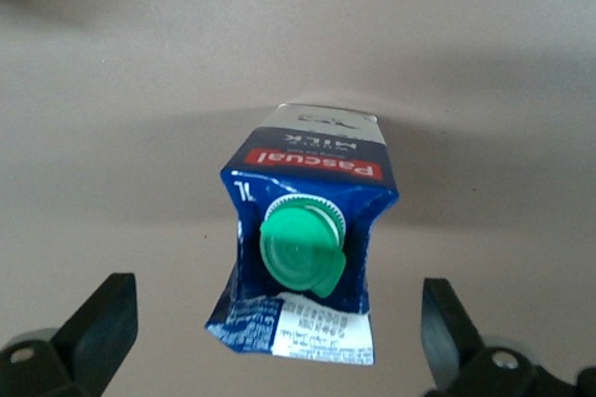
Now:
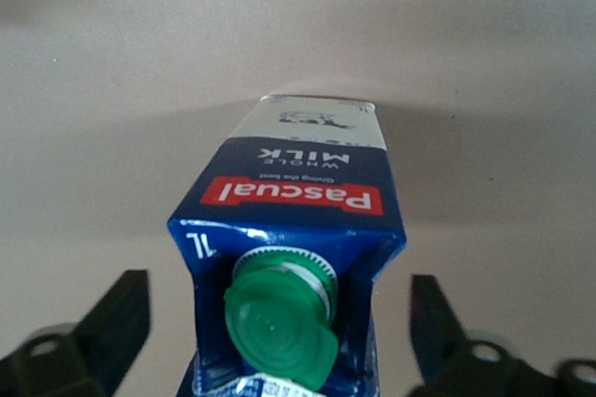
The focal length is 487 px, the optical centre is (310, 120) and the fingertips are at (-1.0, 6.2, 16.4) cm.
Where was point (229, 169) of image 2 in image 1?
[263, 145]
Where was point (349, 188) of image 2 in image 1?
[357, 162]
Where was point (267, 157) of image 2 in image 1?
[291, 140]
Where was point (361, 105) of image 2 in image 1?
[365, 116]
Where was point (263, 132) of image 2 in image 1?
[287, 125]
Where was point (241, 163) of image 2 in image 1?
[271, 142]
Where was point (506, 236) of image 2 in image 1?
[486, 241]
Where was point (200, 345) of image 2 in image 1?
[239, 263]
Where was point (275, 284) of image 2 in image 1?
[299, 218]
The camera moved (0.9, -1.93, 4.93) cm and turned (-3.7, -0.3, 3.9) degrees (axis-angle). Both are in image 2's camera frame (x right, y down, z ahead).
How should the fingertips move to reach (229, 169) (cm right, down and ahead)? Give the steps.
Match in image 1: (263, 145)
Lens distortion: small
With the camera's turn undone = (263, 145) rotated by (3.7, 0.3, -3.9) degrees = (266, 117)
Disparity in y = 117 − 169 = -52 px
Pixels from centre = 117 − 120 = -3 px
Depth = (focal length × move down − pixels from centre × move ahead) ÷ disparity = (487 × (-1.93) − (-3) × 4.93) ÷ (-52) = (-939.91 − (-14.79)) ÷ (-52) = -925.12 ÷ (-52) = 17.8 cm
Right of the camera = (x − centre x) × depth ÷ focal length = (229 − 310) × 17.8 ÷ 487 = -3.0 cm
Down from the camera = (y − centre y) × depth ÷ focal length = (169 − 120) × 17.8 ÷ 487 = 1.8 cm
From the fingertips = (right, down, depth) − fingertips = (-3.0, 1.8, 17.8) − (-1.0, 6.2, 16.4) = (-2.0, -4.4, 1.4) cm
Between the fingers? no
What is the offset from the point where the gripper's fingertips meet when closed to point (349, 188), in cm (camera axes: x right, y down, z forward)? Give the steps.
Match in image 1: (357, 162)
Lens distortion: small
With the camera's turn undone = (357, 162) rotated by (3.7, 0.3, -3.9) degrees = (361, 127)
Disparity in y = 127 − 188 = -61 px
Pixels from centre = 127 − 120 = 7 px
Depth = (focal length × move down − pixels from centre × move ahead) ÷ disparity = (487 × (-1.93) − 7 × 4.93) ÷ (-61) = (-939.91 − 34.51) ÷ (-61) = -974.42 ÷ (-61) = 16.0 cm
Right of the camera = (x − centre x) × depth ÷ focal length = (349 − 310) × 16.0 ÷ 487 = 1.3 cm
Down from the camera = (y − centre y) × depth ÷ focal length = (188 − 120) × 16.0 ÷ 487 = 2.2 cm
From the fingertips = (right, down, depth) − fingertips = (1.3, 2.2, 16.0) − (-1.0, 6.2, 16.4) = (2.3, -4.0, -0.4) cm
Between the fingers? no
